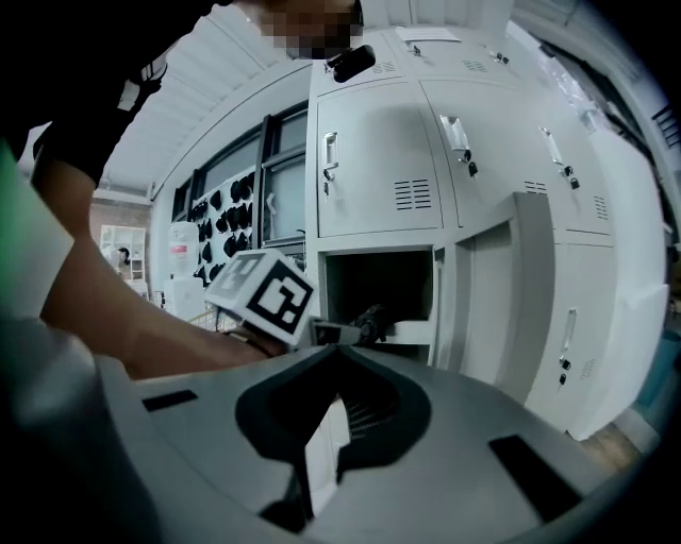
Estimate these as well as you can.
Compare the depth of the door at (484, 309) and the spot at pixel (236, 141); which is closer to the camera?

door at (484, 309)

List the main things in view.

lockers, a person's arm, a cube with a black-and-white marker, a gripper, a water dispenser, black objects on a wall

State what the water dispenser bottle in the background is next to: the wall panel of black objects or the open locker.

the wall panel of black objects

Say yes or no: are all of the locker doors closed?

no

